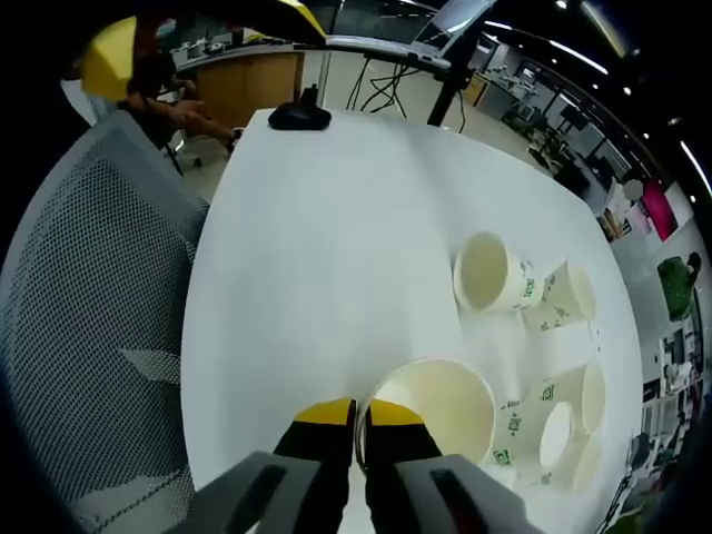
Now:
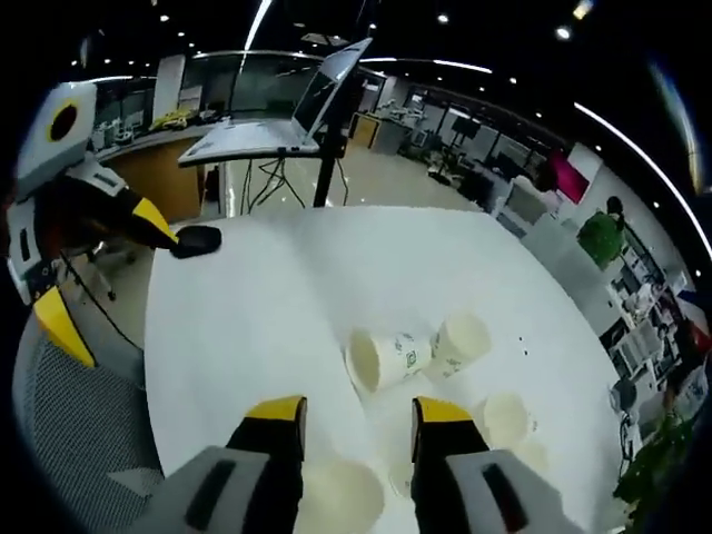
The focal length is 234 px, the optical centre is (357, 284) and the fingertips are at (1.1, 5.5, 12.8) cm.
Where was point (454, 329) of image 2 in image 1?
[572, 275]
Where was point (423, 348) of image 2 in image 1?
[539, 283]
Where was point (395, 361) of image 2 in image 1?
[518, 280]
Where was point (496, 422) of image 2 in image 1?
[589, 394]
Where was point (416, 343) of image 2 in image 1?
[536, 273]
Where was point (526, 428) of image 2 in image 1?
[602, 416]
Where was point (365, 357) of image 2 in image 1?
[484, 267]
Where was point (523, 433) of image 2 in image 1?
[598, 421]
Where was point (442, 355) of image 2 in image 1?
[552, 300]
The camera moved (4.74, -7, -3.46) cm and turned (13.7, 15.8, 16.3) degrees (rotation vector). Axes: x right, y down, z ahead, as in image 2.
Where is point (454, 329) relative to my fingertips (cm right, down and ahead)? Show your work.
Same point in image 1: (572, 275)
Lens distortion: too large to triangulate
Depth by eye ≈ 25.2 cm
Right of the camera ≈ 11.3 cm
Down from the camera ≈ 5.2 cm
Offset = (right, down, depth) − fingertips = (11.3, 5.2, 25.2) − (1.1, 5.5, 12.8) = (10.2, -0.3, 12.4) cm
Between the fingers? no
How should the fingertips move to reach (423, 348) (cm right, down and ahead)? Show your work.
Same point in image 1: (539, 283)
Lens distortion: too large to triangulate
Depth by eye ≈ 25.6 cm
Right of the camera ≈ 7.6 cm
Down from the camera ≈ 7.4 cm
Offset = (right, down, depth) − fingertips = (7.6, 7.4, 25.6) − (1.1, 5.5, 12.8) = (6.5, 1.9, 12.8) cm
Between the fingers? no
